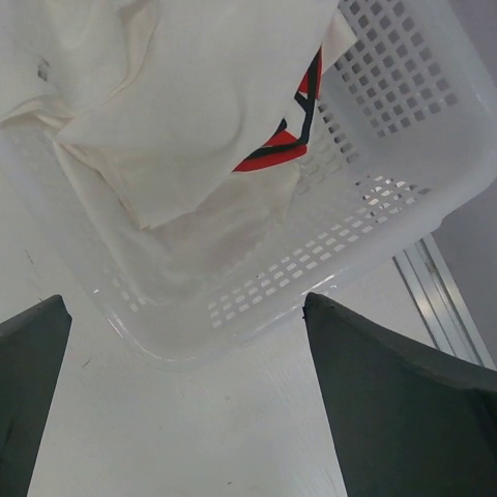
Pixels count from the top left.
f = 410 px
Q1. If the metal strip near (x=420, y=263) slid sideways at a constant speed, which way, right or left, would get it out of the photo later?
A1. left

Q2. Would a small rightward step of the gripper, as seen by the wrist camera, shrink its side-to-side gap to the metal strip?
A2. yes

